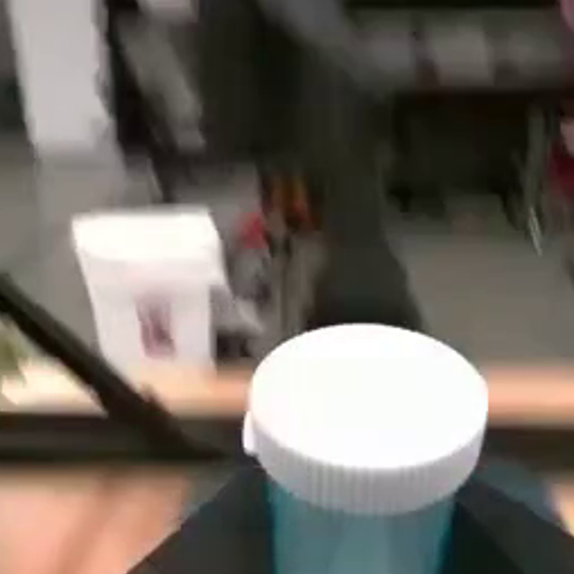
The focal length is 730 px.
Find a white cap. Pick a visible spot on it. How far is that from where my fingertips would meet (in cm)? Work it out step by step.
Where the fingertips would meet: pixel (345, 494), depth ≈ 10.9 cm
White cap: pixel (369, 396), depth ≈ 7.2 cm
Ahead = object depth − fingertip depth = 7.2 − 10.9 = -3.7 cm
Right of the fingertips ≈ -0.1 cm
Down from the fingertips ≈ -1.6 cm
Distance = √(ahead² + right² + down²) = √((-3.7)² + (-0.1)² + (-1.6)²) = 4.0 cm
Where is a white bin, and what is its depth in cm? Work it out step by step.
Location: (148, 251)
Opposite edges: (92, 296), (224, 285)
Span in the image = √((224 − 92)² + (296 − 285)²) = 132 px
Physical span ≈ 40.5 cm
Distance from the camera = focal length × physical span ÷ span in the image = 730 × 40.5 ÷ 132 = 224.0 cm
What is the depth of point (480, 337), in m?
2.897
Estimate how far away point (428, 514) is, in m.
0.076
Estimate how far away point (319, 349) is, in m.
0.077
